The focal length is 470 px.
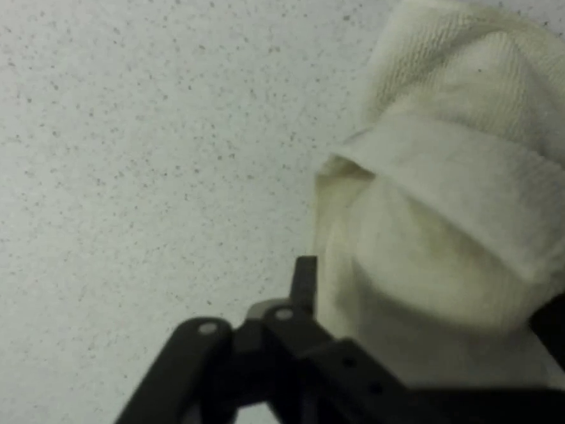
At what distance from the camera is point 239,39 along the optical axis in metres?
0.211

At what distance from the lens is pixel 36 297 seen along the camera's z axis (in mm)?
303

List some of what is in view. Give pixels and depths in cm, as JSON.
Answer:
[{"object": "sharper counter", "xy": [110, 172], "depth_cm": 25.4}]

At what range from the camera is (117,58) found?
22.7 centimetres

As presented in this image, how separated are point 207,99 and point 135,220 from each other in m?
0.082

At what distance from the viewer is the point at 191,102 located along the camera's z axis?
22.8 centimetres

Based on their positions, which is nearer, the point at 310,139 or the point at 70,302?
the point at 310,139

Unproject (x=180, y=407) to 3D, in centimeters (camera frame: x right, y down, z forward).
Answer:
(-1.9, 3.7, 9.0)

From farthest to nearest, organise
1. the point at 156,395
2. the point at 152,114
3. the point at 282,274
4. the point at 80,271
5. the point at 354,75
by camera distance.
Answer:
the point at 80,271, the point at 282,274, the point at 152,114, the point at 354,75, the point at 156,395

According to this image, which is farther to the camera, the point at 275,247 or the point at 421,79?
the point at 275,247

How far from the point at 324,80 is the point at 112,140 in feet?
0.368

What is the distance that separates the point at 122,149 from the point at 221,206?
5.7 centimetres

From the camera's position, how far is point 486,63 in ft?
0.600

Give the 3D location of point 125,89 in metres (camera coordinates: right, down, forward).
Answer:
(-0.074, -0.058, 0.232)

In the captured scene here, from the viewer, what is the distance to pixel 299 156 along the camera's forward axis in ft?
0.748

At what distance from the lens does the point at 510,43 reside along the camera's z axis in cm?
18.0

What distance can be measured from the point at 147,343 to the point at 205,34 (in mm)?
190

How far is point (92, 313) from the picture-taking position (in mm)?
300
